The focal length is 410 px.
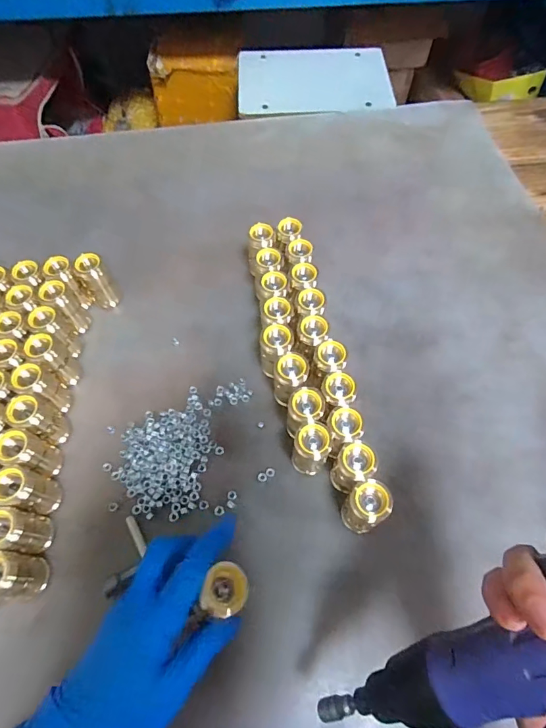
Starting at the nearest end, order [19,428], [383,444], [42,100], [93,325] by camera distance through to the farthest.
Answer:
[19,428]
[383,444]
[93,325]
[42,100]

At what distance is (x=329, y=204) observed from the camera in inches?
21.77

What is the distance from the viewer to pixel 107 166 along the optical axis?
60.1 cm

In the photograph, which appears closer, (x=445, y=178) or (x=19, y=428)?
(x=19, y=428)

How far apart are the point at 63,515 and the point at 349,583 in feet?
0.847

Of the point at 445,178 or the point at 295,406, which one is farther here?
the point at 445,178

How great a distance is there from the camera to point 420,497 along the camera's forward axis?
374 mm

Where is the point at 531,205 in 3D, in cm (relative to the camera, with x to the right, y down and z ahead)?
(34.4, -21.1, 55.1)

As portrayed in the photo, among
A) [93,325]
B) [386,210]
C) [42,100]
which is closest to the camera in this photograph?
[93,325]

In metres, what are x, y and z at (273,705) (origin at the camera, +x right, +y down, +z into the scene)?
(0.000, 0.254, 0.308)

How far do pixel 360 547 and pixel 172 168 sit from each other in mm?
542

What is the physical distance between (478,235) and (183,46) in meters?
1.075

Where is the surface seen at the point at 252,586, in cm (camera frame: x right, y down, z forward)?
(-1.7, 18.5, 34.6)

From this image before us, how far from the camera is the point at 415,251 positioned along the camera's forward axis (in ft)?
1.699

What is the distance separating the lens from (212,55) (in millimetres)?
1140

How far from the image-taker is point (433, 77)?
4.699 feet

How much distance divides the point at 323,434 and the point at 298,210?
33.4cm

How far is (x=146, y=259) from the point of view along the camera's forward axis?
0.501m

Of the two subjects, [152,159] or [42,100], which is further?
[42,100]

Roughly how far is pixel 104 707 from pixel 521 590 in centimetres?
23.0

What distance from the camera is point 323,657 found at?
1.051 ft

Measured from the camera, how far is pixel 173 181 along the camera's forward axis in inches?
22.73

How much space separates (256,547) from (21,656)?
0.201m
